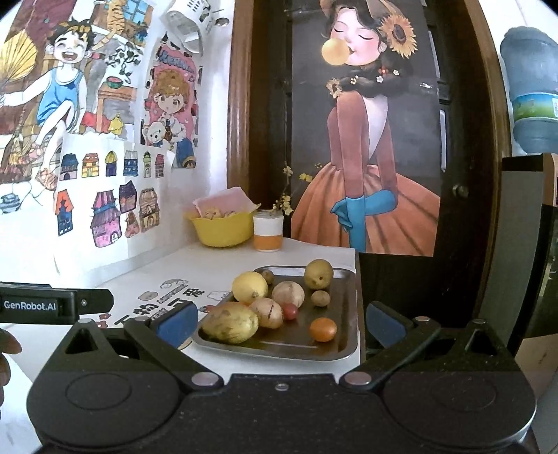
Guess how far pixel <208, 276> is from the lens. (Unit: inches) Its depth is about 20.8 inches.
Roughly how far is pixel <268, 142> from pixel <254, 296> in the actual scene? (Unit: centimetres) The distance is about 78.1 centimetres.
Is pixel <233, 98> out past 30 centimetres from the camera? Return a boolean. True
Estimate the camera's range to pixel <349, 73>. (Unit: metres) Its depth is about 0.855 metres.
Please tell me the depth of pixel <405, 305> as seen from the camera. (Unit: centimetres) That's 101.2 centimetres.
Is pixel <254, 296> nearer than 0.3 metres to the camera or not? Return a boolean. False
